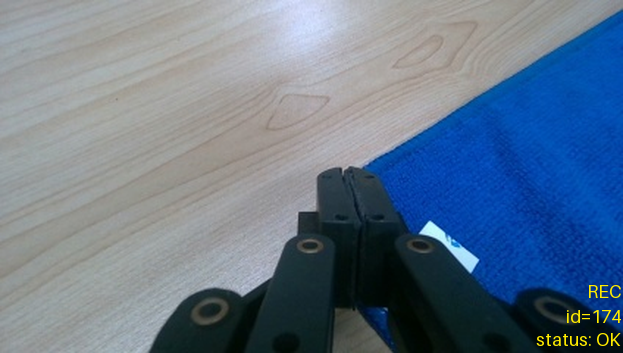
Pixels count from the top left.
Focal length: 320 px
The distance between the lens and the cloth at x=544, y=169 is 13 cm.
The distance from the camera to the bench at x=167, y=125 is 13 cm.
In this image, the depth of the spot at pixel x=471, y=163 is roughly 13 cm.
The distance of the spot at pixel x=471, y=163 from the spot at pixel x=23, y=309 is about 16 cm.
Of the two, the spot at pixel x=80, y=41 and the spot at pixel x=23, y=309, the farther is the spot at pixel x=80, y=41.
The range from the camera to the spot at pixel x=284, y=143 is 13 cm.
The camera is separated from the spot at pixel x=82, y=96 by 13 cm.
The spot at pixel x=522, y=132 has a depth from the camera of 13 cm.
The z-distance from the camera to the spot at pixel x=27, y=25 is 15 cm.
